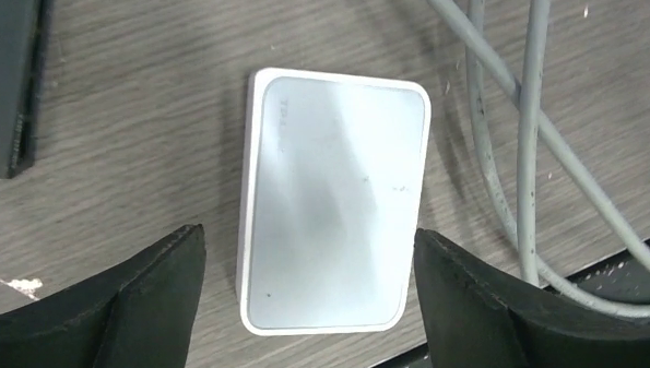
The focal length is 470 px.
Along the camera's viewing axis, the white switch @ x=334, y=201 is 18.1 centimetres out.
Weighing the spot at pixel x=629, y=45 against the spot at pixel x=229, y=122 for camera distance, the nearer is the spot at pixel x=229, y=122.
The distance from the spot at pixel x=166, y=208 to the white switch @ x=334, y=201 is 6.7 centimetres.
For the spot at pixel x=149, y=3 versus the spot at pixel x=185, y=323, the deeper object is the spot at pixel x=149, y=3.
